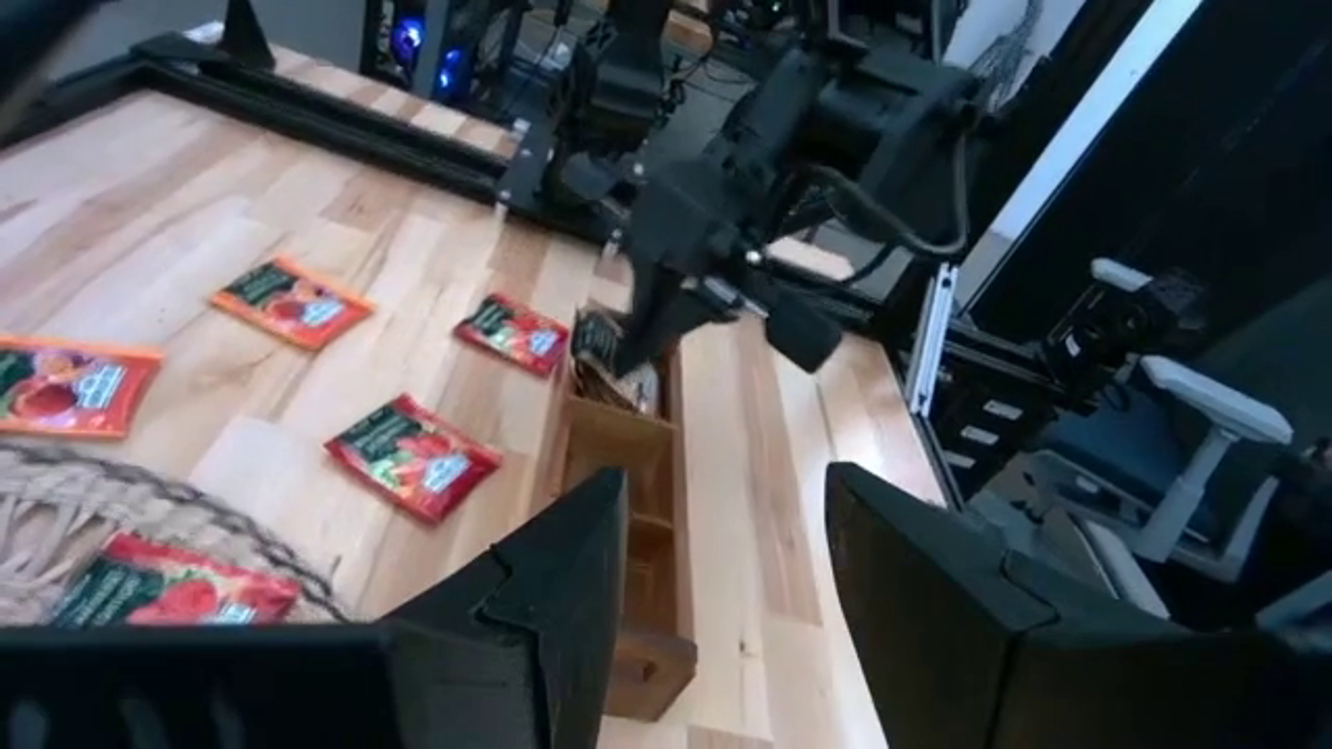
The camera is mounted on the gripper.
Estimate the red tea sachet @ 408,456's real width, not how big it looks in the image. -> ~75 mm
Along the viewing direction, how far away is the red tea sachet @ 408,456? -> ~378 mm
